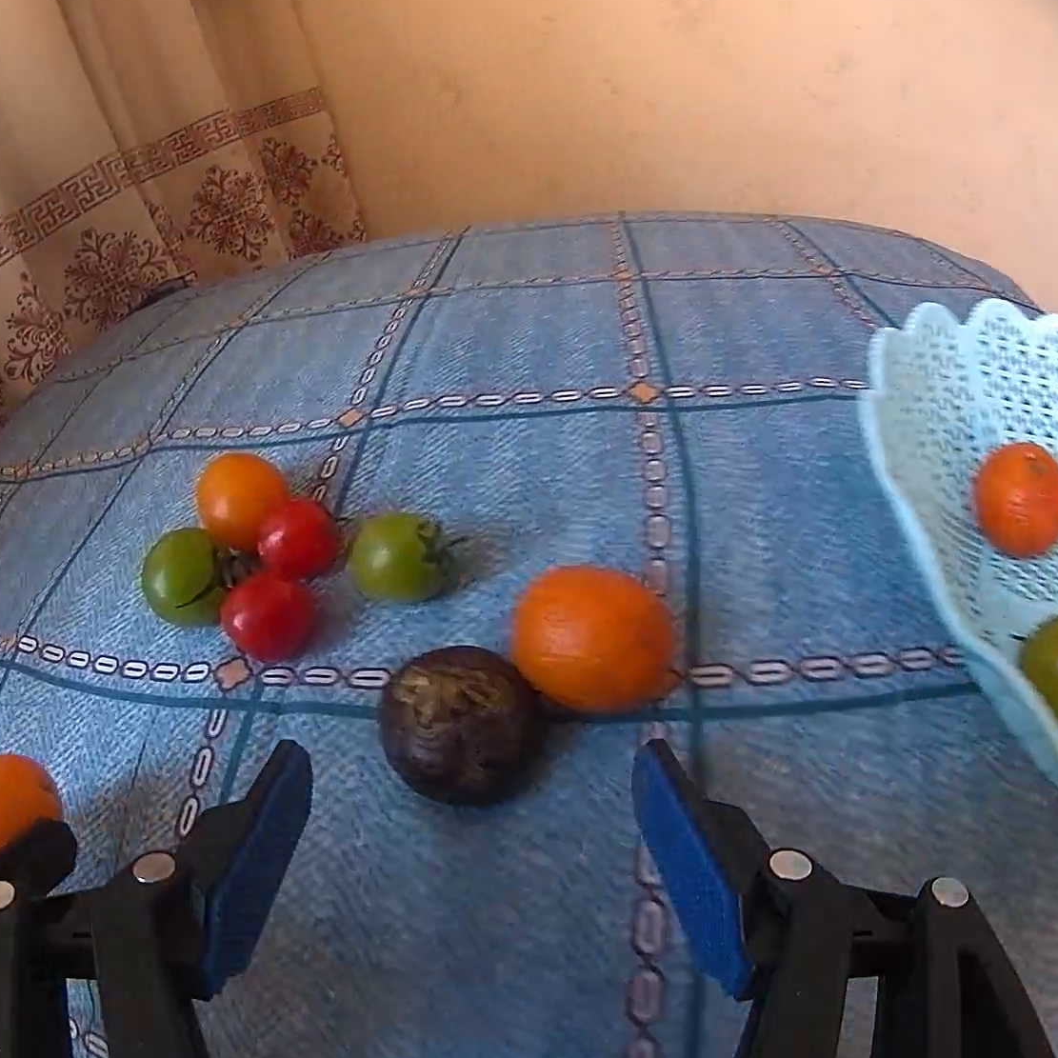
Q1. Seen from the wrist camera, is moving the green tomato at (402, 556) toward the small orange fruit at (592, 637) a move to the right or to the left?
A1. right

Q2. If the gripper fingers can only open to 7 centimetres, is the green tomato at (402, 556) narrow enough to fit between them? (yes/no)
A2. yes

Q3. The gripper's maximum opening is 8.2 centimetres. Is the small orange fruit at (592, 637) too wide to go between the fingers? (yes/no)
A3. no

